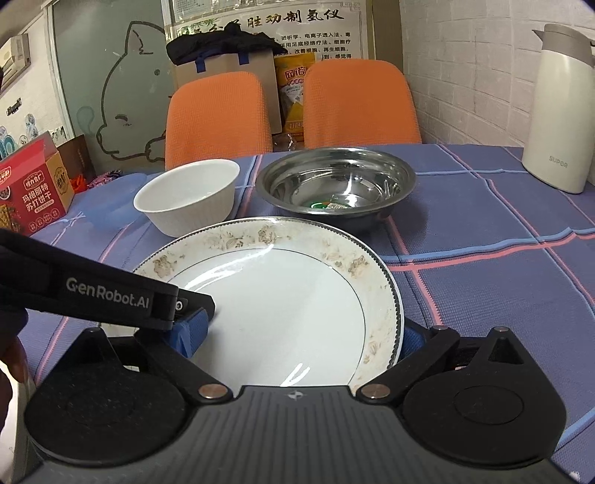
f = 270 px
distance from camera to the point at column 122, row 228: 29.6 centimeters.
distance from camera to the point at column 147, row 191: 26.6 centimeters.
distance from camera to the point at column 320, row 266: 16.9 centimeters.
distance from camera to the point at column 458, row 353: 7.8 centimeters.
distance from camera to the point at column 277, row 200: 19.8 centimeters.
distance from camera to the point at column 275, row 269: 17.5 centimeters.
